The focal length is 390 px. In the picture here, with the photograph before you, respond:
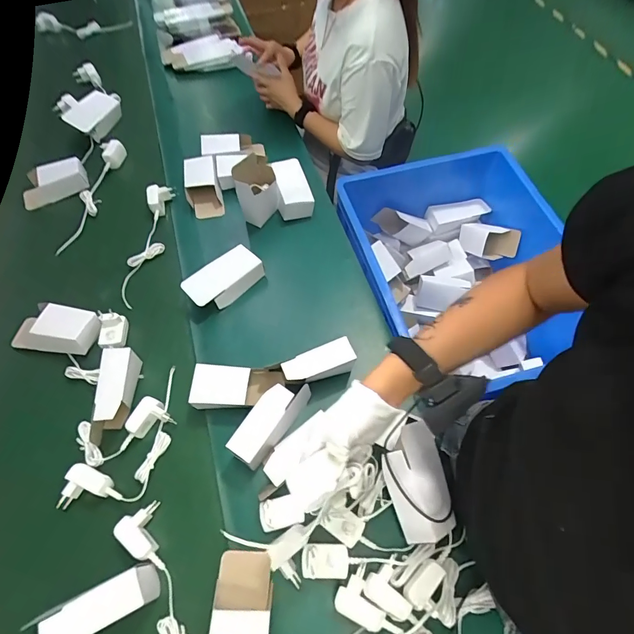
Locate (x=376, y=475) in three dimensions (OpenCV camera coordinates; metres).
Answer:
(0.088, 0.235, 0.577)

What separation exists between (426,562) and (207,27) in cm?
148.3

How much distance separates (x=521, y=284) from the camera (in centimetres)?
39.7

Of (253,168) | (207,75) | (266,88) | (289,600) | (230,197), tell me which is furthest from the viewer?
(207,75)

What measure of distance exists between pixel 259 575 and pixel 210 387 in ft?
0.866

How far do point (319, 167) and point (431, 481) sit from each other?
0.936m

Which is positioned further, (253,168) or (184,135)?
(184,135)

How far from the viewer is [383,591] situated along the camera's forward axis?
494 mm

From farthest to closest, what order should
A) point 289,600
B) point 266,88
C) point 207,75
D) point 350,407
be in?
point 207,75 → point 266,88 → point 289,600 → point 350,407

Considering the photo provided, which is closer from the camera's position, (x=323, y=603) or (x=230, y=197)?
(x=323, y=603)

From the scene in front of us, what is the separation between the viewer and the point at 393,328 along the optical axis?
27.44 inches

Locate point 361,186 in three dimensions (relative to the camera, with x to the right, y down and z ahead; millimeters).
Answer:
(102, -299, 897)

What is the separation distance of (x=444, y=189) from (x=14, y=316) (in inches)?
38.05

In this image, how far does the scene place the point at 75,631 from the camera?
1.484 ft

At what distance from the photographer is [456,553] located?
529mm

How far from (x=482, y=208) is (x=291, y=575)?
2.899 feet

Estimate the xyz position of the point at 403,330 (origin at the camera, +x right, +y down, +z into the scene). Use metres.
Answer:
(0.151, 0.024, 0.684)

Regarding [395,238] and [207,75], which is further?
[207,75]

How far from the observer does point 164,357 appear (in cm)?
70.5

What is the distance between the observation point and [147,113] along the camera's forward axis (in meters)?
1.066

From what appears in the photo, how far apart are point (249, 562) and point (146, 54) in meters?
1.392

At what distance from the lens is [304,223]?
840 millimetres

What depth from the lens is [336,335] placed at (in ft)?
3.082
